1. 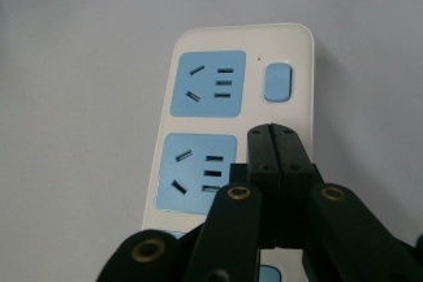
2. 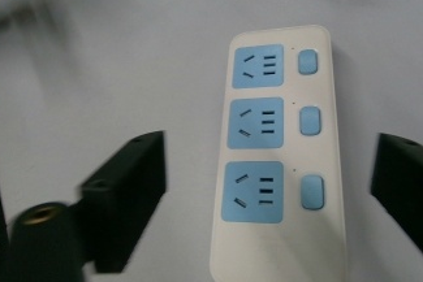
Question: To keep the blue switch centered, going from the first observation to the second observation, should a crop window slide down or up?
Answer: down

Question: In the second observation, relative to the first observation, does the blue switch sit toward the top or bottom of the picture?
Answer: bottom

